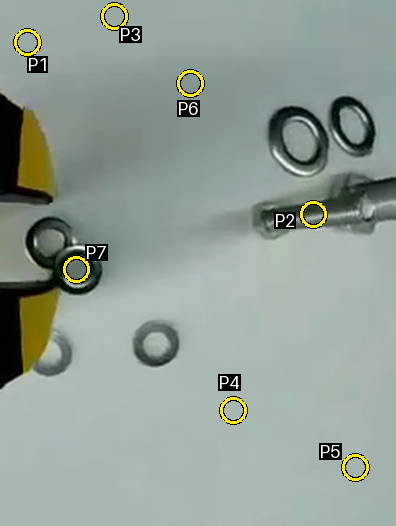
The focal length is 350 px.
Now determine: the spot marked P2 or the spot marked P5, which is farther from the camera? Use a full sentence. Between the spot marked P5 and the spot marked P2, the one that lies farther from the camera is the spot marked P5.
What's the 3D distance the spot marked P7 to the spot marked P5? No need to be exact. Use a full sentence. The actual distance between the spot marked P7 and the spot marked P5 is close to 21 centimetres.
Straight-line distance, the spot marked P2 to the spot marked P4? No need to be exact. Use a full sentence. The straight-line distance between the spot marked P2 and the spot marked P4 is 9 centimetres.
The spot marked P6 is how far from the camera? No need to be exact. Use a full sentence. The depth of the spot marked P6 is 14 centimetres.
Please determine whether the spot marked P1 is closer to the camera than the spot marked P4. yes
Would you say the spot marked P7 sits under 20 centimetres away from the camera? yes
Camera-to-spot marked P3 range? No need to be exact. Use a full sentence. The spot marked P3 sits 12 centimetres from the camera.
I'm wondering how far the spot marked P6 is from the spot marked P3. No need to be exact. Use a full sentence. A straight line from the spot marked P3 to the spot marked P6 would be 5 centimetres long.
